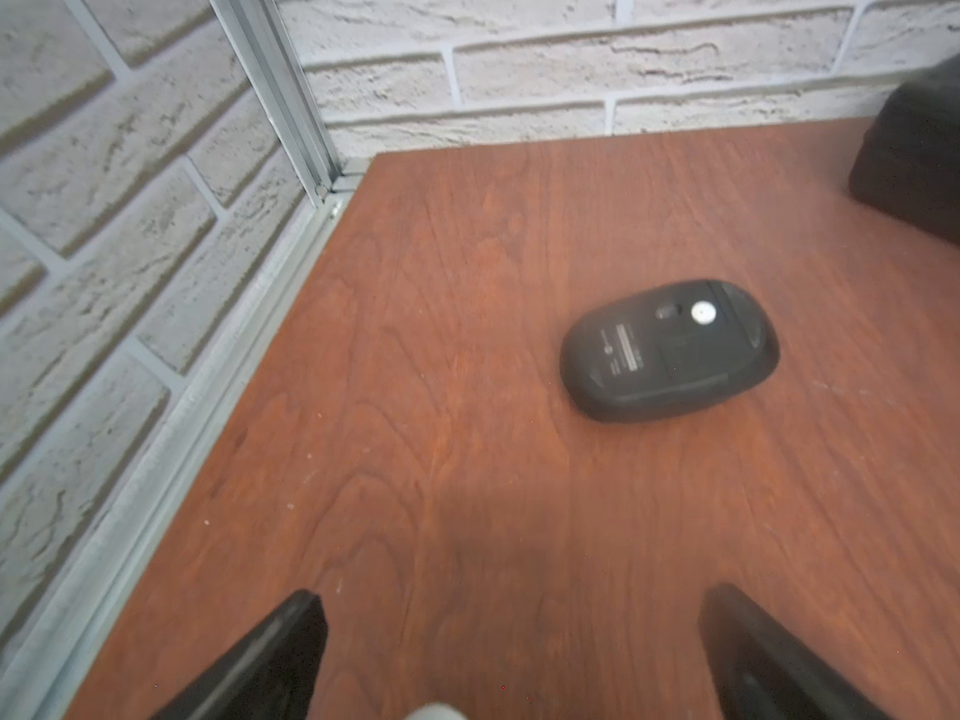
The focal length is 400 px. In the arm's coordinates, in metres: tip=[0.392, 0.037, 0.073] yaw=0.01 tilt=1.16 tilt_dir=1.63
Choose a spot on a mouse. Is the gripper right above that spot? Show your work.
Mouse: at (668, 351)
Spot straight below the gripper: (540, 643)
Gap right in the image ≈ 0.063 m
Gap up in the image ≈ 0.099 m
Image right, in the arm's axes = (cos(yaw), sin(yaw)) = (cos(0.01), sin(0.01)) = (1.000, 0.010)
Image up, in the arm's axes = (-sin(yaw), cos(yaw)) = (-0.010, 1.000)
Move = gap right · image right + gap up · image up = 0.063 · (1.000, 0.010) + 0.099 · (-0.010, 1.000) = (0.062, 0.100) m
New position = tip + move = (0.392, 0.037) + (0.062, 0.100) = (0.454, 0.137) m
Length of the move = √(0.062² + 0.100²) = 0.118 m
Lined up (within 0.02 m)? 0.118 ≥ 0.02, so no
